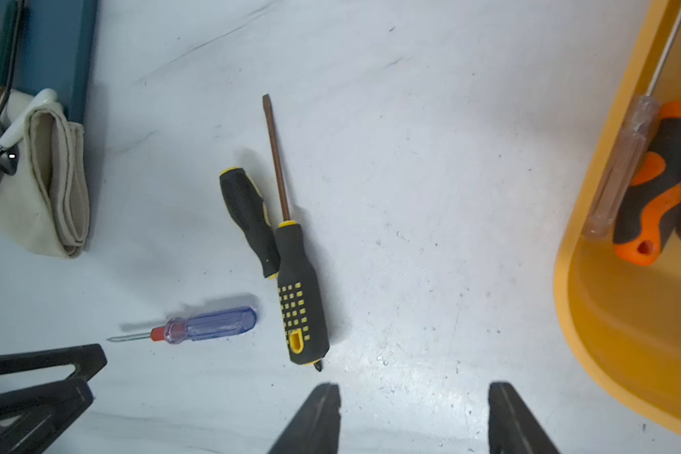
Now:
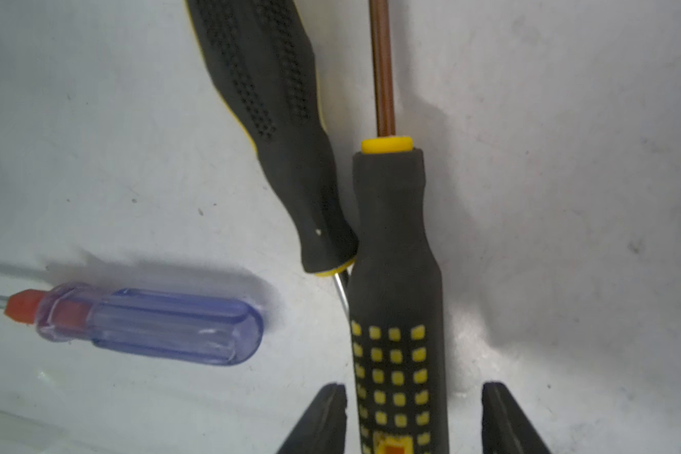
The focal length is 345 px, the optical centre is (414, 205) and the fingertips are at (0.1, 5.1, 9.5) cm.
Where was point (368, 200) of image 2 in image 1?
[281, 242]
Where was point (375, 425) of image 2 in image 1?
[288, 327]
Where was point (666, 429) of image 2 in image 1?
[415, 319]
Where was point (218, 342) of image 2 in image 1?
[236, 322]
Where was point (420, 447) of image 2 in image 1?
[304, 332]
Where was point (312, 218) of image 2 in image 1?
[264, 255]
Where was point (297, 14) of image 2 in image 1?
[255, 190]
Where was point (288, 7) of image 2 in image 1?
[251, 189]
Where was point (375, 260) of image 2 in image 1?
[284, 263]
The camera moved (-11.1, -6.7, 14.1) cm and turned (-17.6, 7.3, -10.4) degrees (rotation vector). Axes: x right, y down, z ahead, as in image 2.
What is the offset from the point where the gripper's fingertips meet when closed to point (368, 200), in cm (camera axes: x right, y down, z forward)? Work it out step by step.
In image 1: (281, 242)
Lens distortion: small
Corrected for the turn = (281, 242) rotated by (17.6, -7.3, 10.4) degrees = (228, 103)
Shift in x = 228 − 368 = -140 px
Pixels from centre = 228 − 414 = -186 px
Depth = (focal length × move right − pixels from centre × move ahead) ÷ shift = (345 × (-11.1) − (-186) × 14.1) ÷ (-140) = (-3829.5 − (-2622.6)) ÷ (-140) = -1206.9 ÷ (-140) = 8.6 cm
Right of the camera = (x − centre x) × depth ÷ focal length = (368 − 414) × 8.6 ÷ 345 = -1.1 cm
Down from the camera = (y − centre y) × depth ÷ focal length = (200 − 205) × 8.6 ÷ 345 = -0.1 cm
From the fingertips = (right, down, depth) − fingertips = (-1.1, -0.1, 8.6) − (0.1, 5.1, 9.5) = (-1.2, -5.2, -0.9) cm
Would the fingertips close on that exact spot? no
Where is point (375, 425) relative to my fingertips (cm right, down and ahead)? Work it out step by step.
In image 1: (288, 327)
Lens distortion: small
Corrected for the turn = (288, 327) rotated by (17.6, -7.3, 10.4) degrees = (232, 192)
Shift in y = 192 − 425 = -233 px
Pixels from centre = 192 − 205 = -13 px
Depth = (focal length × move down − pixels from centre × move ahead) ÷ shift = (345 × (-6.7) − (-13) × 14.1) ÷ (-233) = (-2311.5 − (-183.3)) ÷ (-233) = -2128.2 ÷ (-233) = 9.1 cm
Right of the camera ≈ -1.0 cm
Down from the camera ≈ 5.4 cm
From the fingertips = (right, down, depth) − fingertips = (-1.0, 5.4, 9.1) − (0.1, 5.1, 9.5) = (-1.1, 0.3, -0.4) cm
Would the fingertips close on that exact spot? yes
